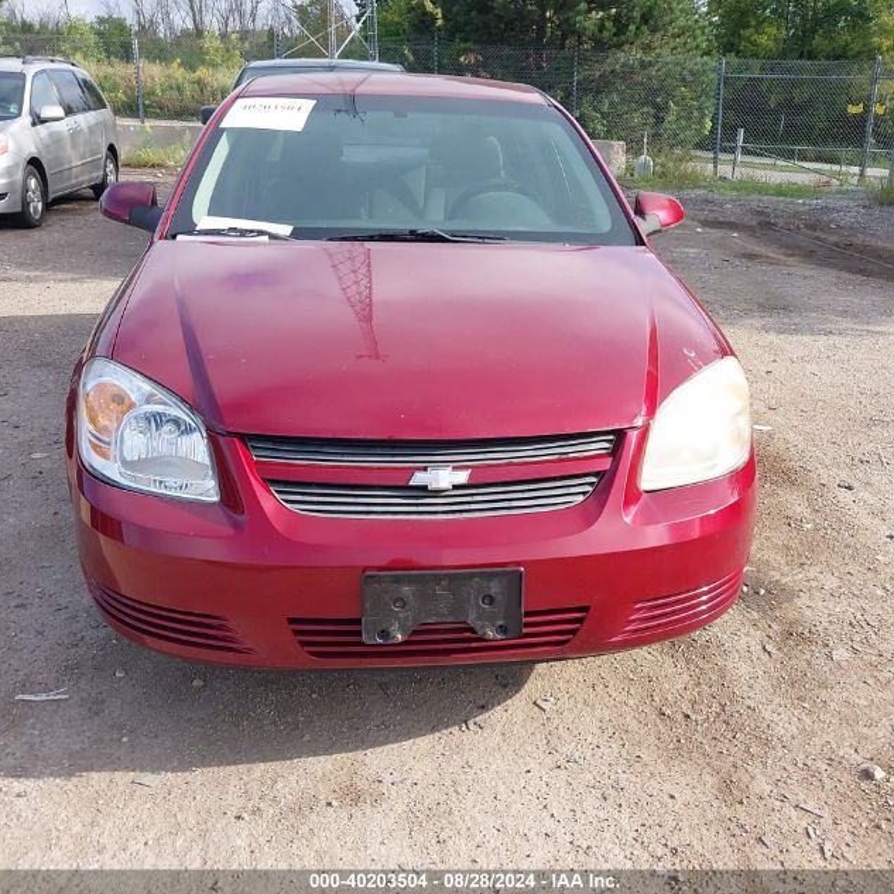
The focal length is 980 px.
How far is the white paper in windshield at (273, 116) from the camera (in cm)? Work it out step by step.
Edge pixels: (227, 111), (309, 115)
Actual size ≈ 31.6 cm
Size in the image = √((309 - 227)² + (115 - 111)²) = 82 px
Distance from the camera = focal length · actual size / size in the image = 980 · 31.6 / 82 = 377.7 cm
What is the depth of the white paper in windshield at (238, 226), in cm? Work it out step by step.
Edge pixels: (198, 222), (292, 230)
Actual size ≈ 31.8 cm
Size in the image = √((292 - 198)² + (230 - 222)²) = 94 px
Distance from the camera = focal length · actual size / size in the image = 980 · 31.8 / 94 = 331.5 cm
